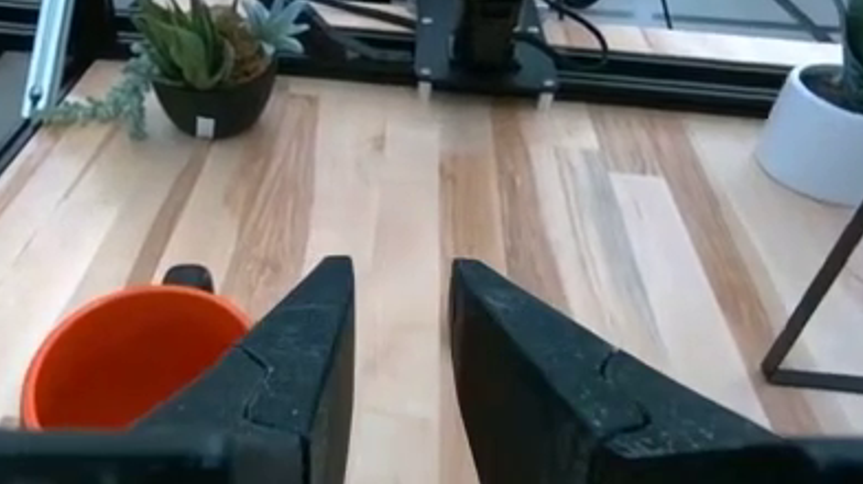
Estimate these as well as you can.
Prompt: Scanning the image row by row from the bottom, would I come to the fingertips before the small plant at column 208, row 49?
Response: yes

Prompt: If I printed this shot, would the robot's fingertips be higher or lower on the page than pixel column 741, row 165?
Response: lower

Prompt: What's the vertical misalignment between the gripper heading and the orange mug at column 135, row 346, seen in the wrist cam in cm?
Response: down by 11.5

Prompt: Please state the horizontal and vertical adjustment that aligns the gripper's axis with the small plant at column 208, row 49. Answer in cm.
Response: left by 10.1; down by 4.3

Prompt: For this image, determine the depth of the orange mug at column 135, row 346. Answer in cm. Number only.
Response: 29.2

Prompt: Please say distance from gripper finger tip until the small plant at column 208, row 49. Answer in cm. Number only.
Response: 42.5

